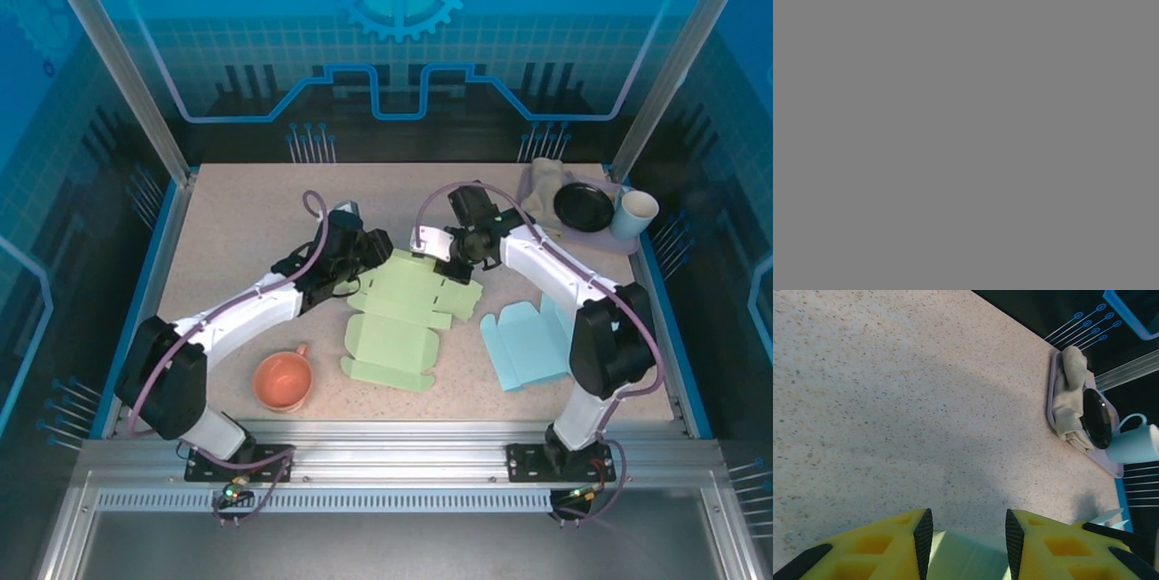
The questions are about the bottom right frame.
Determine the lateral and vertical displacement of the end effector required to align it with the green paper at (966,556) in the gripper frame.
left by 0.1 centimetres / down by 2.1 centimetres
At what distance from the camera does the green paper at (966,556) appear?
roughly 10.2 centimetres
